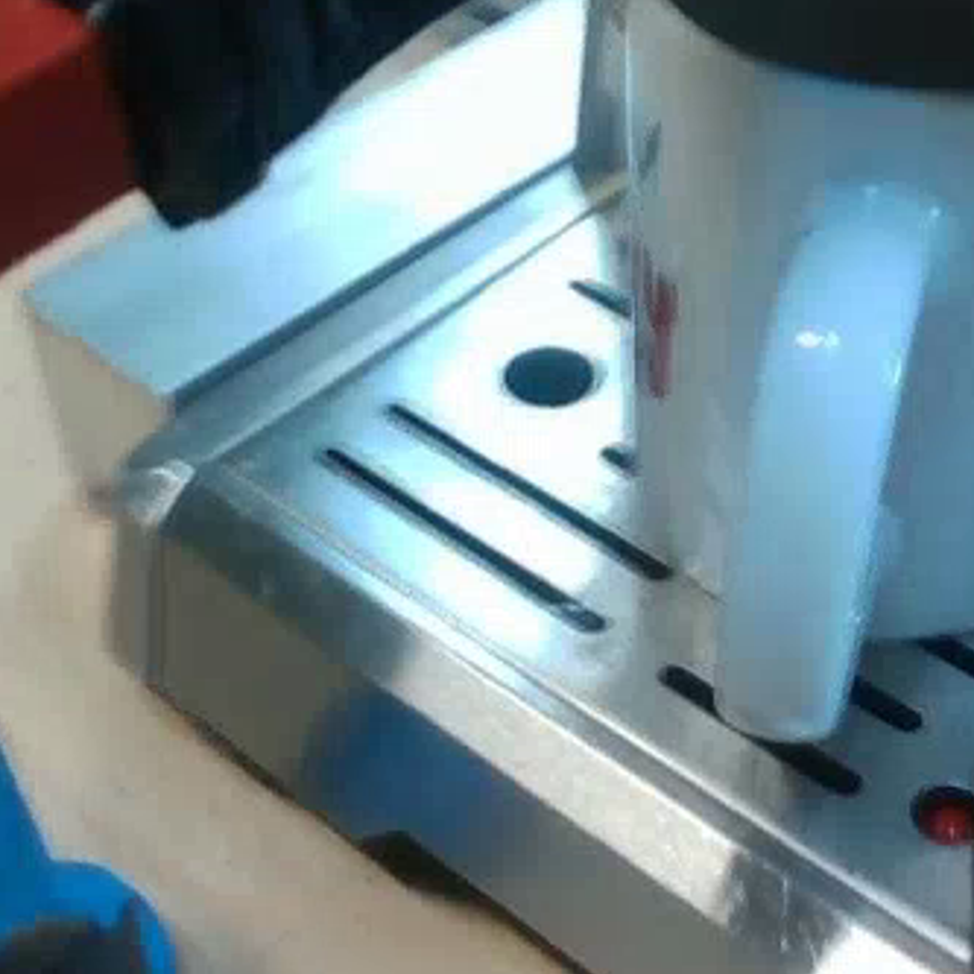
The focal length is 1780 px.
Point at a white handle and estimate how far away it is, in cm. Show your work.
Location: (849, 293)
Opposite edges: (768, 738), (868, 189)
Size in the image = sqrt((868 - 768)**2 + (738 - 189)**2) = 558 px
True size ~ 6.8 cm
Distance = focal length * true size / size in the image = 1780 * 6.8 / 558 = 21.7 cm
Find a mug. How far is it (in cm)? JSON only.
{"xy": [928, 95], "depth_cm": 20.8}
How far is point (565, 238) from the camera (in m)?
0.357
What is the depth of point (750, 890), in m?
0.247
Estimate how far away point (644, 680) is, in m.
0.271
